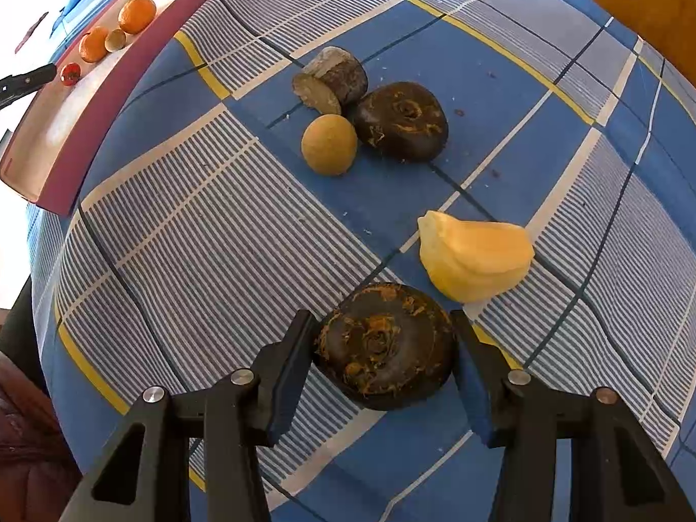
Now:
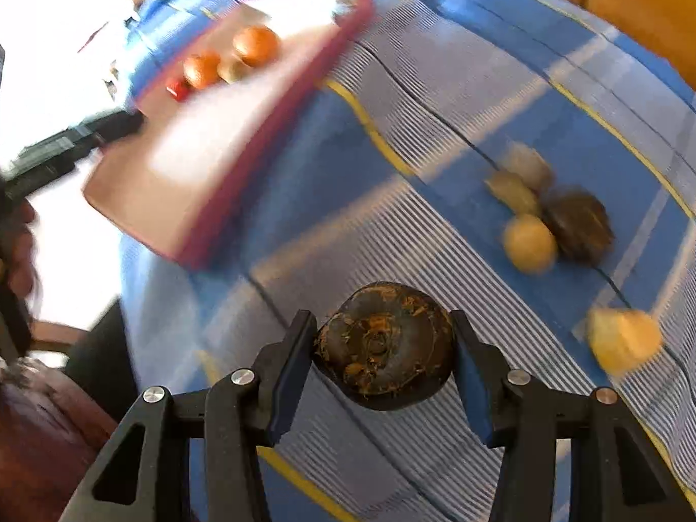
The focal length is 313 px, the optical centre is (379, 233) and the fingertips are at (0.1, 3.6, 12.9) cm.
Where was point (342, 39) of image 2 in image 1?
out of view
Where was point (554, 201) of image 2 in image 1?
[363, 94]
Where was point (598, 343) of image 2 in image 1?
[424, 255]
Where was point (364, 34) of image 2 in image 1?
out of view
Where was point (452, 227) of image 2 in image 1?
[256, 139]
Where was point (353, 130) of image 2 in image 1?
[185, 70]
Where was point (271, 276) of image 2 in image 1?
[94, 204]
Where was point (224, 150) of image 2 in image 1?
[84, 108]
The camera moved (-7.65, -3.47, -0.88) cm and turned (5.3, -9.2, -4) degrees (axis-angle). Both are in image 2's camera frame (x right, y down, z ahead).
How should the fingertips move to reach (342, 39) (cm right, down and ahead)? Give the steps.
Match in image 1: out of view, so can't triangulate
Depth by eye: about 22.1 cm
Right of the camera: about -3.1 cm
Down from the camera: about -16.0 cm
From the fingertips = (right, down, depth) - fingertips = (-3.1, -16.0, 22.1) - (0.1, 3.6, 12.9) = (-3.2, -19.6, 9.2) cm
Between the fingers? no
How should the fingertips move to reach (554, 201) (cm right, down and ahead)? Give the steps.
Match in image 1: (363, 94)
Lens distortion: too large to triangulate
Depth by eye: about 15.2 cm
Right of the camera: about 9.6 cm
Down from the camera: about -1.8 cm
From the fingertips = (right, down, depth) - fingertips = (9.6, -1.8, 15.2) - (0.1, 3.6, 12.9) = (9.5, -5.4, 2.3) cm
Between the fingers? no
